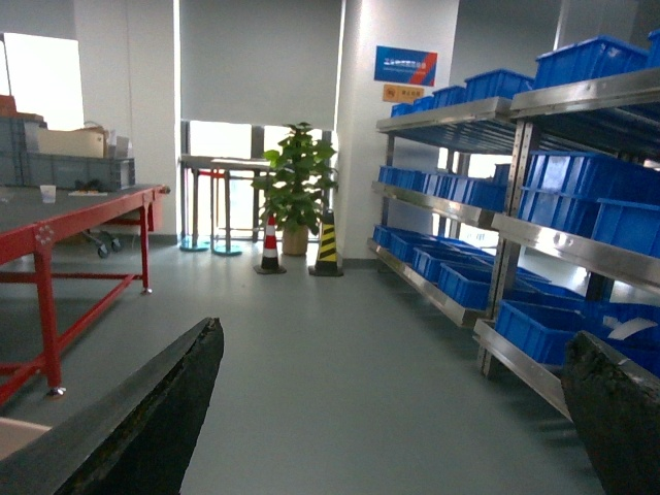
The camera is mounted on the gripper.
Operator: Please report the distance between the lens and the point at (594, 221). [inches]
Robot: About 63.9 in
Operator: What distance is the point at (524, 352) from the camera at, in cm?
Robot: About 182.8 cm
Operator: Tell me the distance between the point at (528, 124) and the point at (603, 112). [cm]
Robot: About 38.7 cm
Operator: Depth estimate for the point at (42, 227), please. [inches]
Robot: About 66.8 in
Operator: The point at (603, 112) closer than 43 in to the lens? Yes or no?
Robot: No
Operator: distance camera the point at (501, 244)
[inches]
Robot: About 85.1 in
